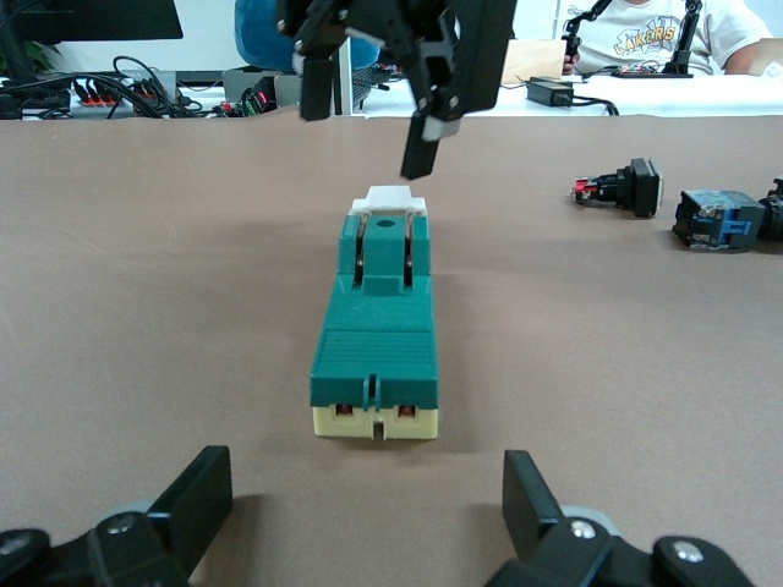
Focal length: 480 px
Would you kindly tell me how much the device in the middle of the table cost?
Sorry, the photo can't show that.
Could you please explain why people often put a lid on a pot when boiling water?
A lid traps heat and steam, so the water boils sooner and uses less energy.
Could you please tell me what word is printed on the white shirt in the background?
The shirt has the word "Lakers" printed on it.
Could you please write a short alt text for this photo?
A green and cream electrical-looking device sits on a brown tabletop among black robotic grippers.
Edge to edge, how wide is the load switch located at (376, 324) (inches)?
1.7 inches
